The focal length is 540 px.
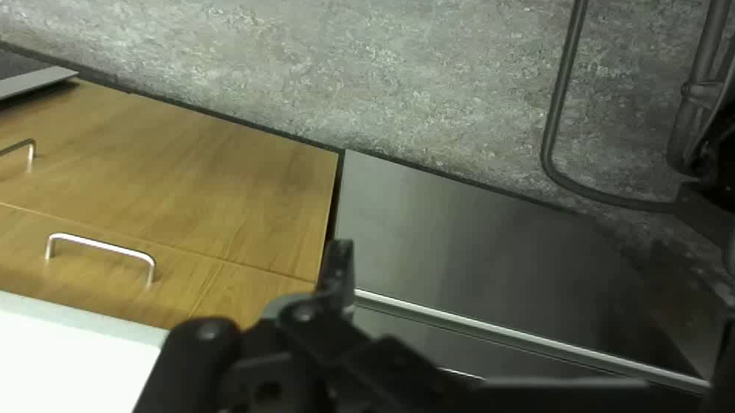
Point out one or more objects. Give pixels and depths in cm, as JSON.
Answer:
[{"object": "taller cabinet door", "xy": [210, 176], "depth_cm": 89.5}]

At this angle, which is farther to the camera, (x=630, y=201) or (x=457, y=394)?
(x=630, y=201)

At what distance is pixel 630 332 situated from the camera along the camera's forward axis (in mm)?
826

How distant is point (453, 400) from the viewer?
84 millimetres

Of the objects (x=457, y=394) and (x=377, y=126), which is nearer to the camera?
(x=457, y=394)

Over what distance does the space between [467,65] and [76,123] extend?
32.24 inches

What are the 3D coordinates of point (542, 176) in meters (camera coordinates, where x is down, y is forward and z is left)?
(-0.076, 1.377, -0.449)

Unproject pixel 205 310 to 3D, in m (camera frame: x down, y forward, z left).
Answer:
(0.106, 0.571, 0.165)

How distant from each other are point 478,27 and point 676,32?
0.46 m

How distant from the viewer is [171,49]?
1223 mm

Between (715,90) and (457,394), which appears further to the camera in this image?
(715,90)

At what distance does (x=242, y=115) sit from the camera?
4.265 feet

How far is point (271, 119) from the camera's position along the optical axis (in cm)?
130.7

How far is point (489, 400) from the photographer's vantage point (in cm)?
8.5

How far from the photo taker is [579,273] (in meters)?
0.99

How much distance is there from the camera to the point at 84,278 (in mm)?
564

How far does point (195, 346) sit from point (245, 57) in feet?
4.01

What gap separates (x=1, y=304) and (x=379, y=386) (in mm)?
497
